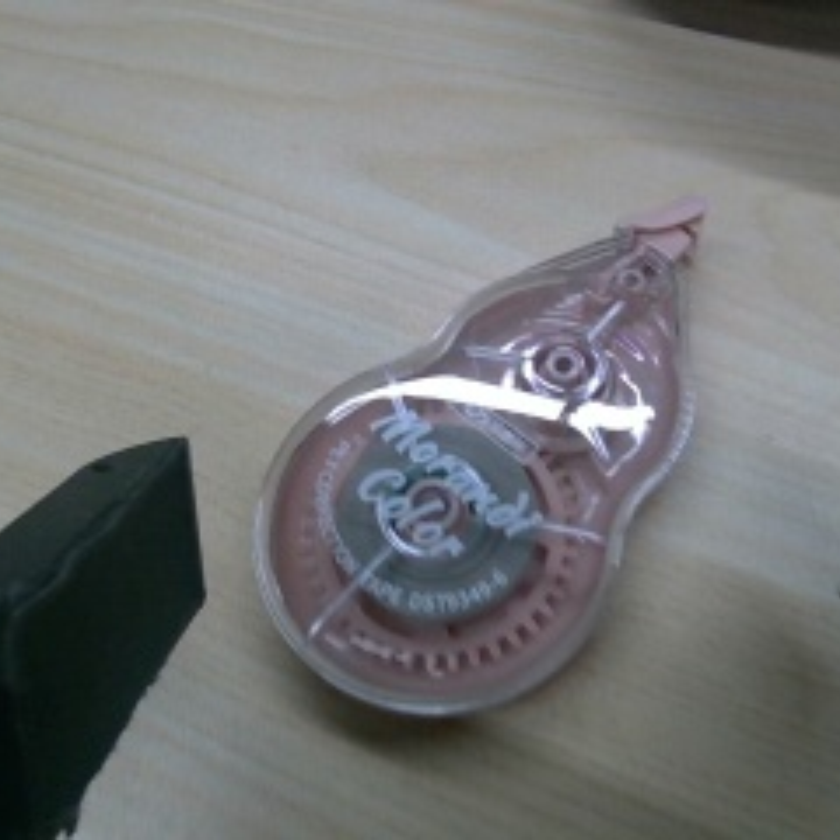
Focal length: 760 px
The span of the little pink correction tape dispenser at column 470, row 467 from edge to edge is 4.8 centimetres.
The longest visible dimension of the little pink correction tape dispenser at column 470, row 467 is 7.1 centimetres.
In camera coordinates, the little pink correction tape dispenser at column 470, row 467 has a depth of 10.9 centimetres.
